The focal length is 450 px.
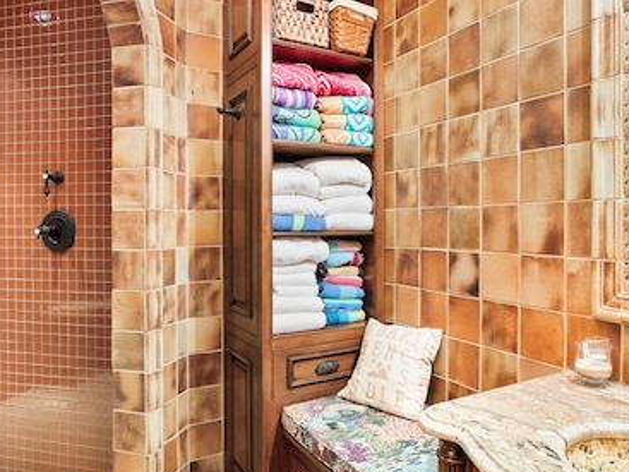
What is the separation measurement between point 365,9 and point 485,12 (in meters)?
0.59

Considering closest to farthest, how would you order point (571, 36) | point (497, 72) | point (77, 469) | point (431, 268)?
point (571, 36)
point (497, 72)
point (431, 268)
point (77, 469)

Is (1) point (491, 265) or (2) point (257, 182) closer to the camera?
(1) point (491, 265)

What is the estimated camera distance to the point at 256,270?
1.80m

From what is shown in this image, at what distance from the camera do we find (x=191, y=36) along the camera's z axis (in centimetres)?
207

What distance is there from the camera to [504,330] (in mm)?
1450

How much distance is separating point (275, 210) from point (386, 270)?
1.88 ft

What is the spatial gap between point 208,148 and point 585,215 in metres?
1.57

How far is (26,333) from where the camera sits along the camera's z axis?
7.69 ft

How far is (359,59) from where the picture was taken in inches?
78.0

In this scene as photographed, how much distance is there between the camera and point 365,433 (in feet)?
4.97

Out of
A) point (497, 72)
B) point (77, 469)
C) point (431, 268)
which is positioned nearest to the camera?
point (497, 72)

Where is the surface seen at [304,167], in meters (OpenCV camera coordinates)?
(-0.04, -0.29, 1.95)

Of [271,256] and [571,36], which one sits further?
[271,256]

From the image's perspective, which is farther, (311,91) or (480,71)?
(311,91)

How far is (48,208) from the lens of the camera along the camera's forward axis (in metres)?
2.29

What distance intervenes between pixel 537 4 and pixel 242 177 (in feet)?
4.02

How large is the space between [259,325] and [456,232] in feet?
2.70

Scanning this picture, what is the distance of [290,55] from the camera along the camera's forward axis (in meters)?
1.94

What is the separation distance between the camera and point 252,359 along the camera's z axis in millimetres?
1852

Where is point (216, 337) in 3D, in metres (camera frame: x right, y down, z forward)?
(-0.45, 0.47, 2.16)

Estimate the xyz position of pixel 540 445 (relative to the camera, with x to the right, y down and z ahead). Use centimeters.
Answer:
(41, 38, 81)

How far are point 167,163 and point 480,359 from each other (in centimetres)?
144
